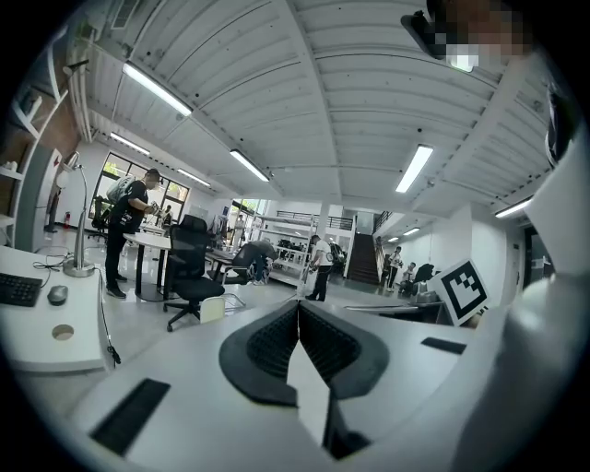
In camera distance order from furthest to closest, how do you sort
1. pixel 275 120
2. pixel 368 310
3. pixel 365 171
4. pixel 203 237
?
pixel 365 171
pixel 275 120
pixel 203 237
pixel 368 310

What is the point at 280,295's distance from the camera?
109.36 inches

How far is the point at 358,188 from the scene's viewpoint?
10.624 feet

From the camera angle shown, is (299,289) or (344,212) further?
(344,212)

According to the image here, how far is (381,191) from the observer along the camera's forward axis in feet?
9.938

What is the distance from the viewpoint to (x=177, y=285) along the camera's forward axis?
1.025m

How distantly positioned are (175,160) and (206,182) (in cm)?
118.5

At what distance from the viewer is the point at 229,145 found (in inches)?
88.27

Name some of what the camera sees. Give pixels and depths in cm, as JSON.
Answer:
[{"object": "black office chair", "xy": [192, 267], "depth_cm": 137.3}, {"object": "bin", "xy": [212, 310], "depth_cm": 74.9}]

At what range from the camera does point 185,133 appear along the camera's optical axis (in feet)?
6.742

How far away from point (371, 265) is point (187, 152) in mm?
6622

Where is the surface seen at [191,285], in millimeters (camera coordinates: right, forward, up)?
(-1044, 1163, -512)

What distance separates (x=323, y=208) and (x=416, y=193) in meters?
2.471

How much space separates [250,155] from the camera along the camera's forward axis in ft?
9.104

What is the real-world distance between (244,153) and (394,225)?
5058mm

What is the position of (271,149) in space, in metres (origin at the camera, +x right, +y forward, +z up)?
(-0.469, 2.505, 1.701)

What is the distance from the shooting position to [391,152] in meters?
1.807

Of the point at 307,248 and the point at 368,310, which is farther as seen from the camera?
the point at 307,248
